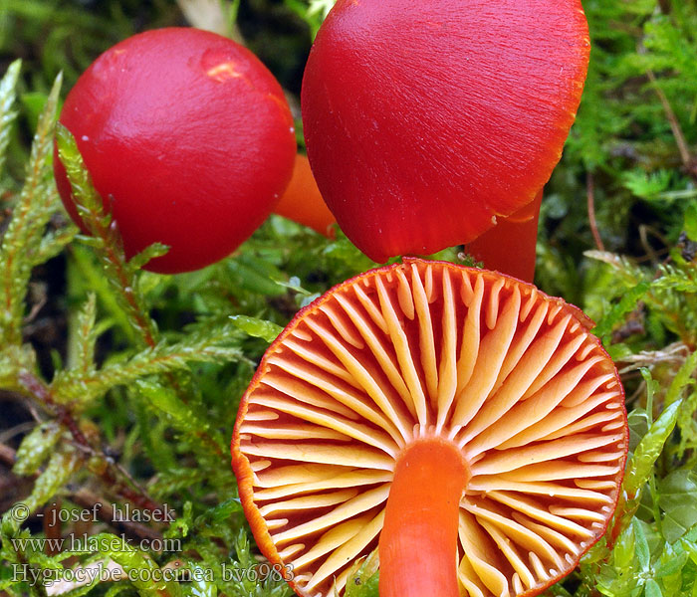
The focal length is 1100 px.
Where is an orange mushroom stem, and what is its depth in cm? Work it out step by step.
Location: (422, 522)
Edges: (410, 596), (436, 437)
Size in pixels = √((436 − 410)² + (596 − 437)²) = 161 px
Real size ≈ 1.3 cm
Distance from the camera = focal length × real size ÷ size in pixels = 1100 × 1.3 ÷ 161 = 8.9 cm
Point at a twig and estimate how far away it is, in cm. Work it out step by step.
Location: (85, 445)
Edges: (21, 373), (150, 510)
Size in pixels = √((150 − 21)² + (510 − 373)²) = 188 px
Real size ≈ 1.9 cm
Distance from the camera = focal length × real size ÷ size in pixels = 1100 × 1.9 ÷ 188 = 11.1 cm
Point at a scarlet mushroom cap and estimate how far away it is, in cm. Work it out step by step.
Location: (181, 143)
Edges: (133, 36), (229, 253)
Size in pixels = √((229 − 133)² + (253 − 36)²) = 237 px
Real size ≈ 2.2 cm
Distance from the camera = focal length × real size ÷ size in pixels = 1100 × 2.2 ÷ 237 = 10.2 cm
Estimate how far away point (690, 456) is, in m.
0.105
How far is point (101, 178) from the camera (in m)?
0.104
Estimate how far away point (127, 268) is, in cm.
11.0
